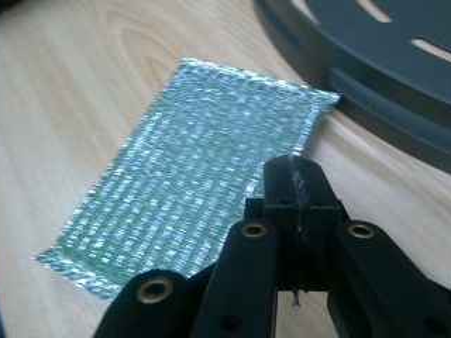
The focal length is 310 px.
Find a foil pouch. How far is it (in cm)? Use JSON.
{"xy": [231, 117], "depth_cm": 16.6}
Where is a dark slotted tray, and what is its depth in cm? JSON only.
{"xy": [440, 66], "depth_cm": 17.2}
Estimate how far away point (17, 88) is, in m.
0.199
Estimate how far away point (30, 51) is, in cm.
21.5
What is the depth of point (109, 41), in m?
0.212
